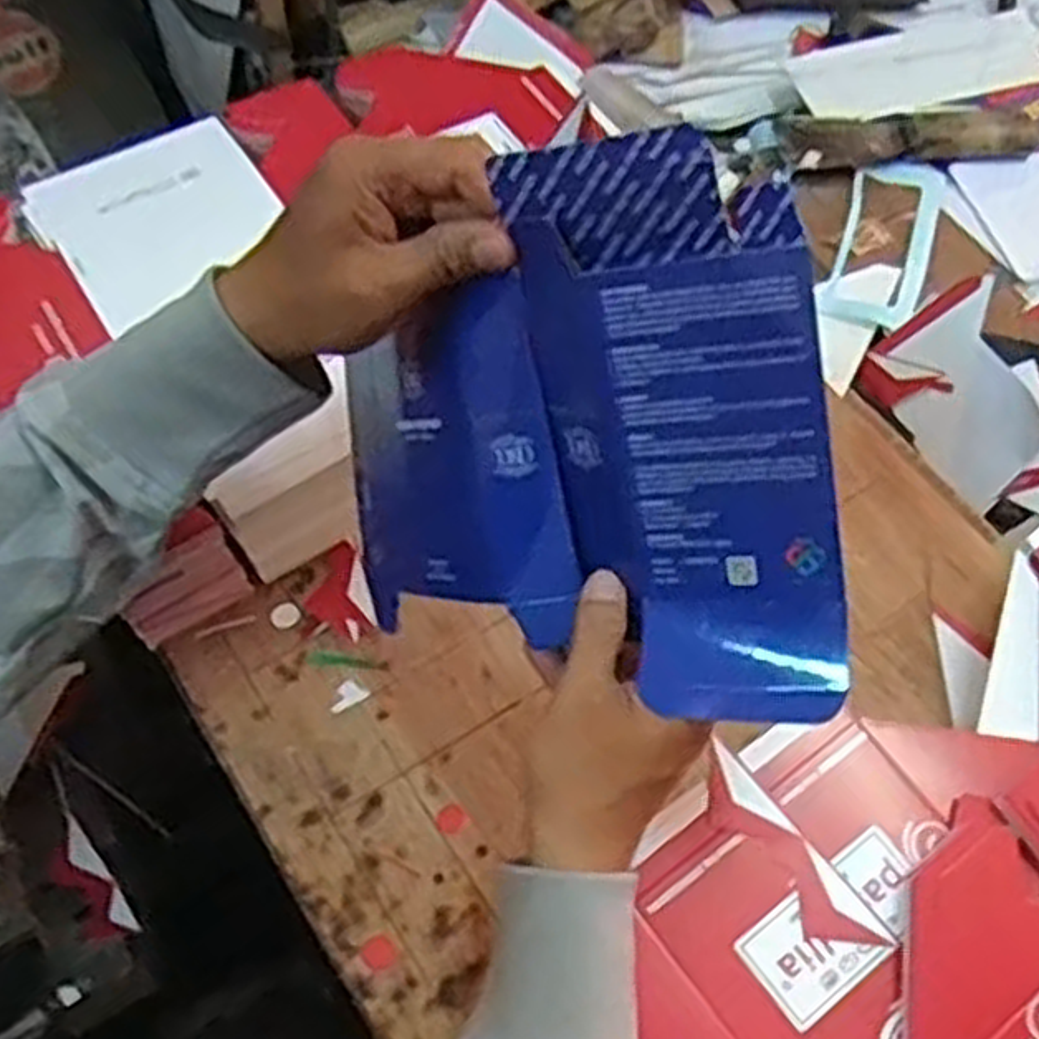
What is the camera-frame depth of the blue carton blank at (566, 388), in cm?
48.5
